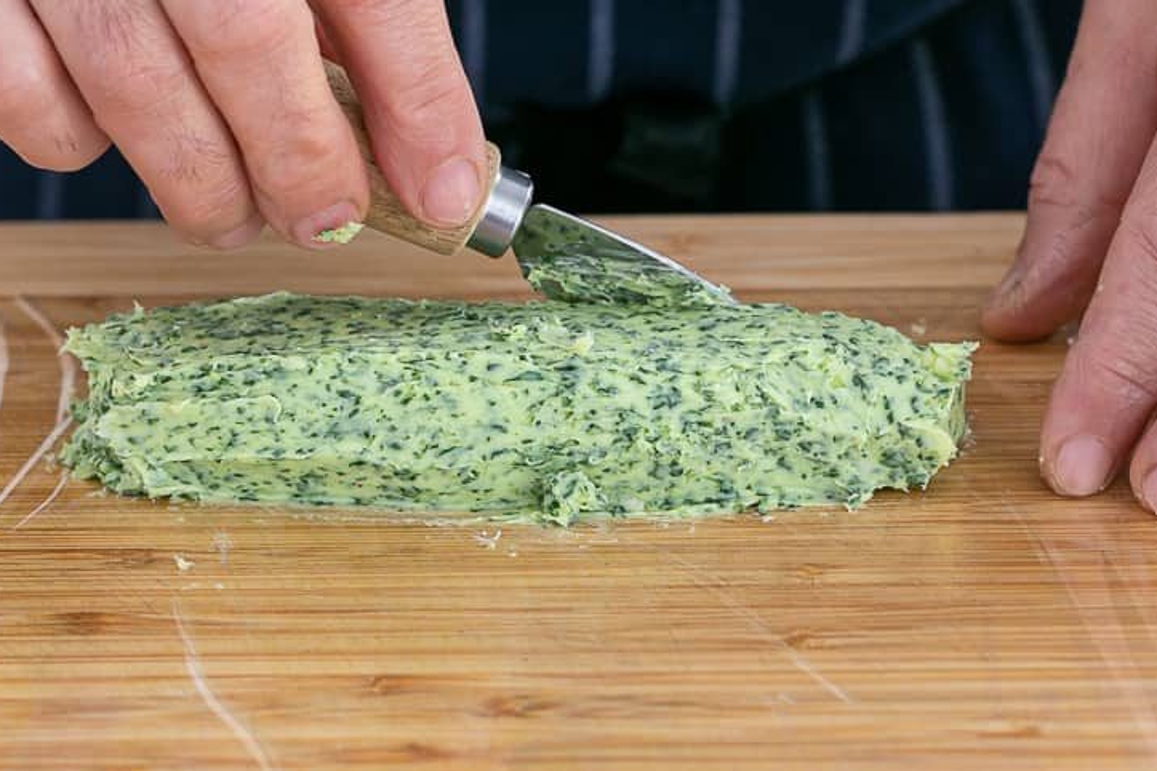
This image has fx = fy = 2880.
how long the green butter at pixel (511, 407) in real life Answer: It comes to about 0.146 m.
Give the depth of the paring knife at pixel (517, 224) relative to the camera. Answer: Estimated at 0.490 m.
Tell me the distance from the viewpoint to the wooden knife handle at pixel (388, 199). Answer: About 0.482 m from the camera.
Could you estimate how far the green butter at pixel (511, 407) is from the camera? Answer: Maybe 0.476 m.
